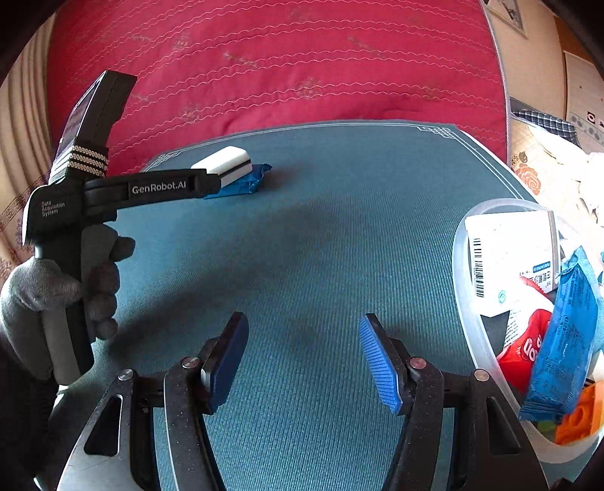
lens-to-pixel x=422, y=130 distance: 14.5 in
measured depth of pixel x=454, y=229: 7.1 in
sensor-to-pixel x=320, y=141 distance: 14.2 in
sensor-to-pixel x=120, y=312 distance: 6.6 in
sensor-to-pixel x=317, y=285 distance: 6.4 in
